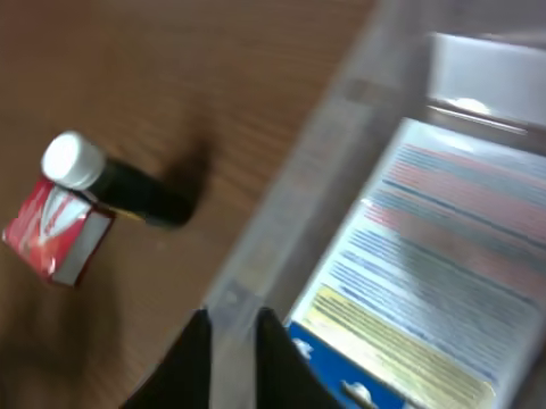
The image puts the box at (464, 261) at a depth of 7.5 inches.
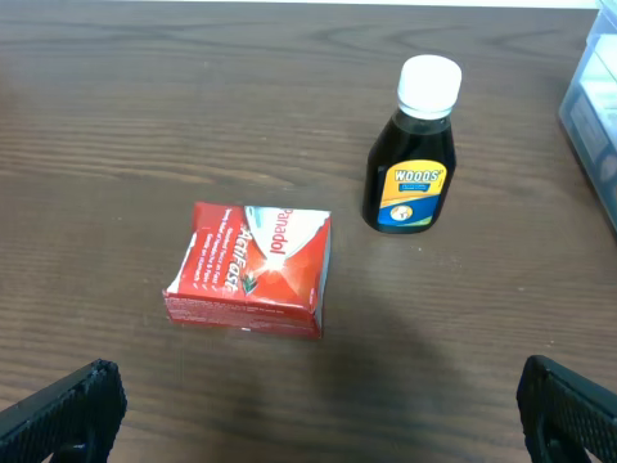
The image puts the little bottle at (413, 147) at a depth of 9.0 inches.
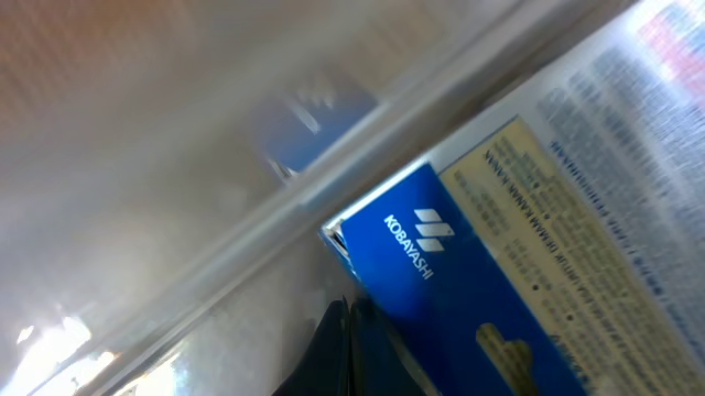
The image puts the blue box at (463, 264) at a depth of 3.5 inches.
